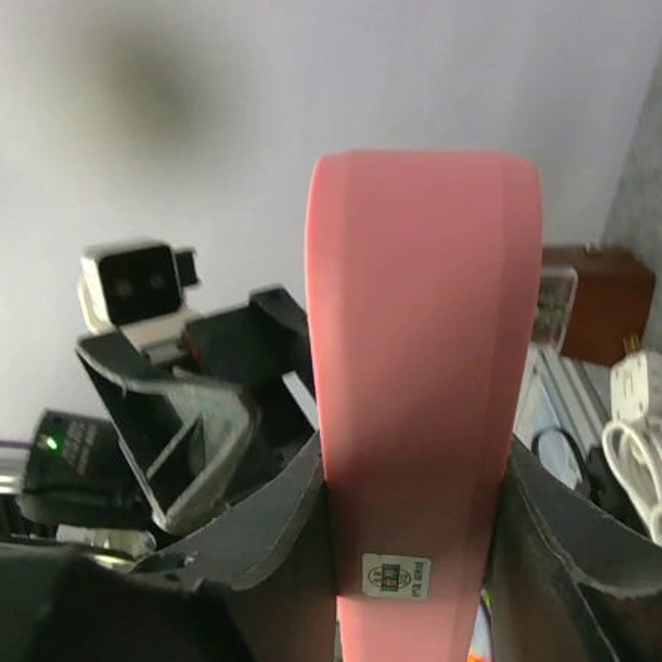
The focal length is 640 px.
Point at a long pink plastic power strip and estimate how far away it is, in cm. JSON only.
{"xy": [421, 216], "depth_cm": 8.3}
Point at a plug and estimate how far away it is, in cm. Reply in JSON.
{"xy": [635, 378], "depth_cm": 51.9}
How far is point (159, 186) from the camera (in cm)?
65.6
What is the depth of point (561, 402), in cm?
71.9
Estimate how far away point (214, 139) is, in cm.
63.5
